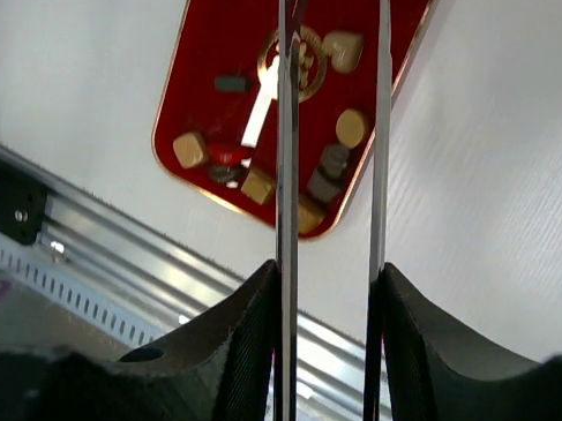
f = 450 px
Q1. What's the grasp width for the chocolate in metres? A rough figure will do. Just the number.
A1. 0.02

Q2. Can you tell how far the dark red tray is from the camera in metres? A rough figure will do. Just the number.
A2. 0.34

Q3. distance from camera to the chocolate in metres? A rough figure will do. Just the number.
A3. 0.32

